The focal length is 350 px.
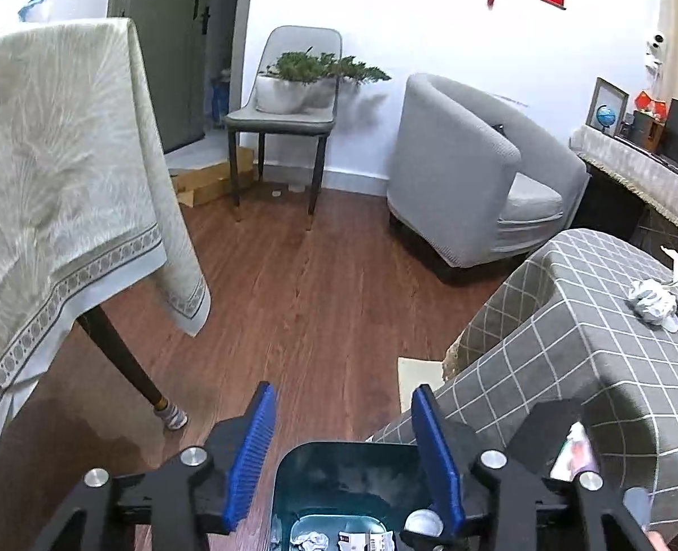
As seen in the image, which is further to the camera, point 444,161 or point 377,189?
point 377,189

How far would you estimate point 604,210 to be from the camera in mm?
1389

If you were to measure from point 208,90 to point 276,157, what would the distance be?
1.333 meters

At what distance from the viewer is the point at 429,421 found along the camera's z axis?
9.5 centimetres

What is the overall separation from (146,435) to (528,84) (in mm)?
2028

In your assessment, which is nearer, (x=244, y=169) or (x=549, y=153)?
(x=549, y=153)

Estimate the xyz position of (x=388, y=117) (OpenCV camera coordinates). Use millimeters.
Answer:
(234, -770, 1553)

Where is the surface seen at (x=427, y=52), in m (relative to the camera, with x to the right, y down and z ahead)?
(0.403, -1.053, 1.347)

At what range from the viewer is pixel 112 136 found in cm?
26.5

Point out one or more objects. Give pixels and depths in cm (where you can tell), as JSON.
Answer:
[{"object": "grey armchair", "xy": [471, 178], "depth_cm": 97.2}, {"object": "dark wood floor", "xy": [313, 313], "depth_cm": 99.2}, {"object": "pale patterned tablecloth", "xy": [8, 200]}, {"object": "crumpled grey-white wad", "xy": [652, 299]}, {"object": "potted plant", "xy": [310, 77], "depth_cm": 112.7}, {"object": "white printed carton", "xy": [366, 547], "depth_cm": 47.4}]

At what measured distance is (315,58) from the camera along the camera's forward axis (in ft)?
3.793

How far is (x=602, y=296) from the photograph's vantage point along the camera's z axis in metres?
0.290

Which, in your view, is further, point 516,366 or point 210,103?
point 210,103

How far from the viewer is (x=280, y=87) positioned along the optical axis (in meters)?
1.164

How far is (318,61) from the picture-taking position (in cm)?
115.1

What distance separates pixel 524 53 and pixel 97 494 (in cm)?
193.0

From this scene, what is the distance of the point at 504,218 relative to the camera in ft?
3.321

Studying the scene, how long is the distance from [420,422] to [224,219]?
4.630 feet
